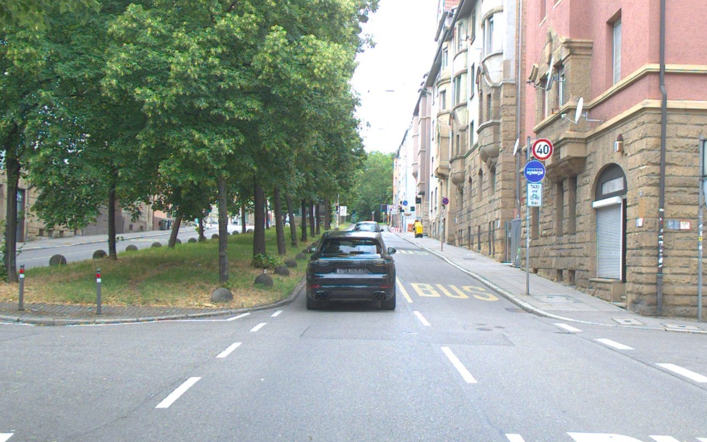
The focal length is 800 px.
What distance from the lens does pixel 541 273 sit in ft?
93.6

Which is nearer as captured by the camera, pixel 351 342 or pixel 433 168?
pixel 351 342

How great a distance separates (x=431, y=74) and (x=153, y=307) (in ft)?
194

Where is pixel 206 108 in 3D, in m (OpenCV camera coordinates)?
(-3.11, -2.27, 17.08)

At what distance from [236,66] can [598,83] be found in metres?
10.1

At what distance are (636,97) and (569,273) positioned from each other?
23.1ft

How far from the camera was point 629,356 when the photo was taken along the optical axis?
11494 mm

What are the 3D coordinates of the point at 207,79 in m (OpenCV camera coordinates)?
(-3.13, -2.90, 17.34)

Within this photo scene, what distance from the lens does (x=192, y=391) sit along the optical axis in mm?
7821

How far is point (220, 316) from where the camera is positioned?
53.8 feet

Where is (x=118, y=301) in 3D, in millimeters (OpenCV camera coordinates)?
(-5027, 1656, 17283)

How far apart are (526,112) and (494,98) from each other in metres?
6.13

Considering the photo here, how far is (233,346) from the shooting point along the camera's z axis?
1109 centimetres

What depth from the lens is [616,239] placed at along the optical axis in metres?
21.0

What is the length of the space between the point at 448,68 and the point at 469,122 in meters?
13.4

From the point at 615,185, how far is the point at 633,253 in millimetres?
2581

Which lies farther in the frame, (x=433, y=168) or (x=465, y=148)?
(x=433, y=168)

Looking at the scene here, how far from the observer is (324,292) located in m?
16.5

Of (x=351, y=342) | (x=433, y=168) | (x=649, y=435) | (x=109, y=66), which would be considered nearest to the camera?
(x=649, y=435)

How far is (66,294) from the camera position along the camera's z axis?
57.5 feet

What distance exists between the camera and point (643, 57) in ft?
62.0

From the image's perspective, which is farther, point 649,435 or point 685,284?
point 685,284

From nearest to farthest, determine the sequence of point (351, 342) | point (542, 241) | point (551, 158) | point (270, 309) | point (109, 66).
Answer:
1. point (351, 342)
2. point (109, 66)
3. point (270, 309)
4. point (551, 158)
5. point (542, 241)
